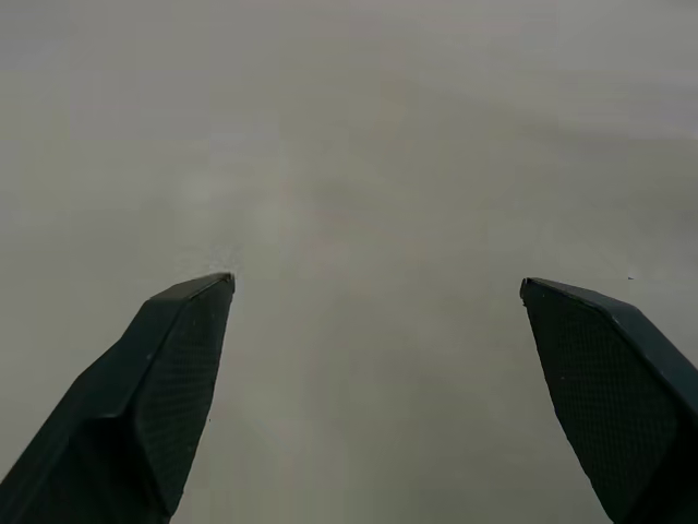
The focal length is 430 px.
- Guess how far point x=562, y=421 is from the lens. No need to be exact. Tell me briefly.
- 8 centimeters or so.
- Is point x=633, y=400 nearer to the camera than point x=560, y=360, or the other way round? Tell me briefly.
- Point x=633, y=400 is nearer.
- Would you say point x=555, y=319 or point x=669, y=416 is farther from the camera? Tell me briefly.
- Looks like point x=555, y=319.
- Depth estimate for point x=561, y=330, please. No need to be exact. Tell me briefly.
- It's roughly 8 centimeters from the lens.
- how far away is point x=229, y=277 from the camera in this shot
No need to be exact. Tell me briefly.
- That's 10 centimeters.
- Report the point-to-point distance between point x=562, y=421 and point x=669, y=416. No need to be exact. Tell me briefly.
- Just about 3 centimeters.
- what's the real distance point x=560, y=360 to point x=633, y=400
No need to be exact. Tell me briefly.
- Approximately 2 centimeters.
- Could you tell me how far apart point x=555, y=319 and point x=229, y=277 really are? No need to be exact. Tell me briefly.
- Somewhere around 7 centimeters.
